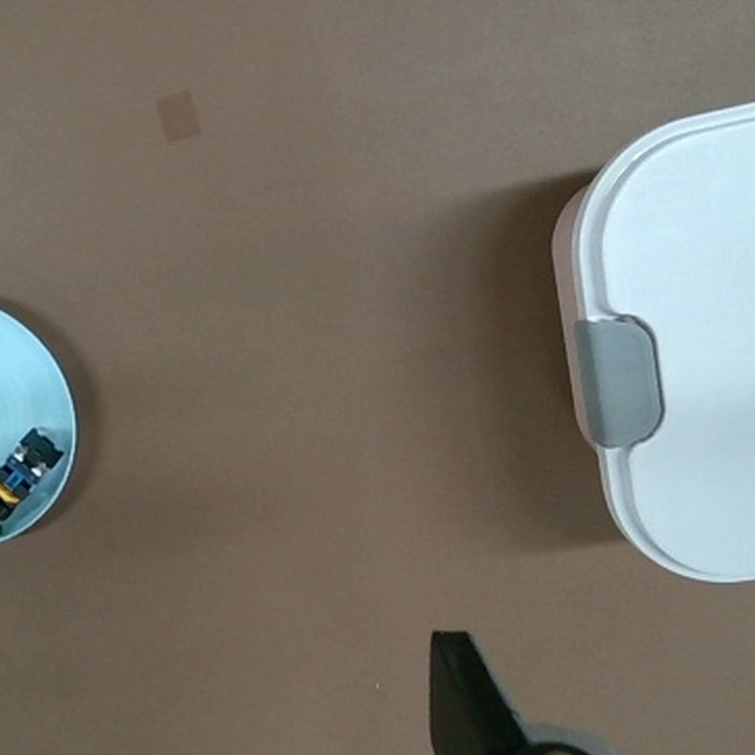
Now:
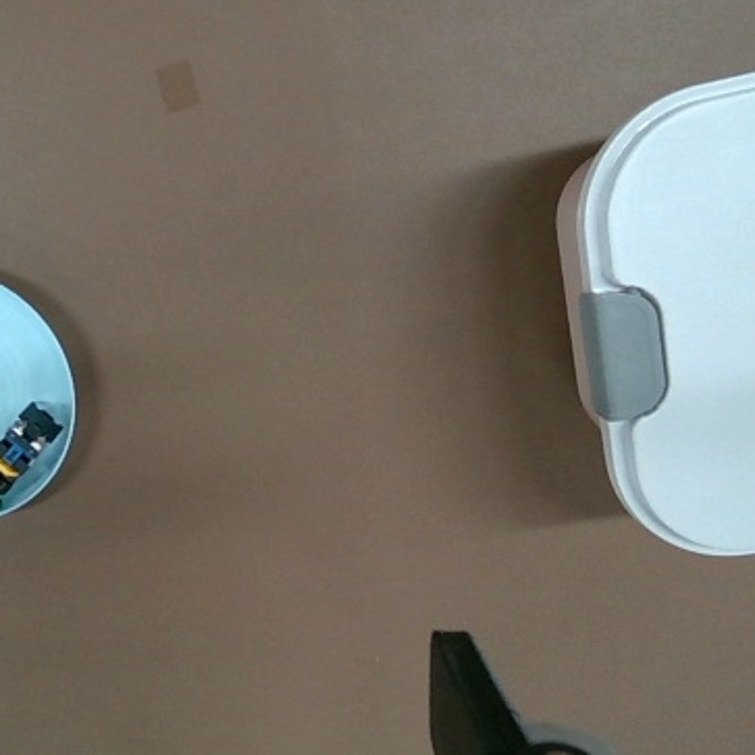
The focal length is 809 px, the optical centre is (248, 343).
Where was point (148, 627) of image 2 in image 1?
[148, 653]
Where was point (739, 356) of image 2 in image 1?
[734, 383]
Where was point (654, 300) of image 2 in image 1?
[648, 328]
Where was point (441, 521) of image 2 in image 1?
[441, 546]
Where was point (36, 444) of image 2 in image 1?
[37, 470]
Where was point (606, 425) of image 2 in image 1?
[603, 451]
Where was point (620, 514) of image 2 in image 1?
[618, 540]
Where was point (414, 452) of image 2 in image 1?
[414, 477]
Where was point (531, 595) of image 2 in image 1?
[531, 621]
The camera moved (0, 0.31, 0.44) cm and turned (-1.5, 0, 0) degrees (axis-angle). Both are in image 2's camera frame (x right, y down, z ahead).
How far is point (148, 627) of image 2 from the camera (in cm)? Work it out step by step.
Same point in image 1: (148, 653)
Lens distortion: small
Without the rotation = (148, 653) rotated by (1.5, 0, 0) degrees = (149, 629)
Shift in y = 629 - 627 = 2 px, too small to triangulate
Depth ≈ 60.6 cm
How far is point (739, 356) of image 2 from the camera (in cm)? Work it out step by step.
Same point in image 1: (734, 383)
Lens distortion: small
Without the rotation = (734, 383) rotated by (1.5, 0, 0) degrees = (734, 362)
Shift in y = 362 - 356 = 6 px, too small to triangulate
Depth ≈ 38.6 cm
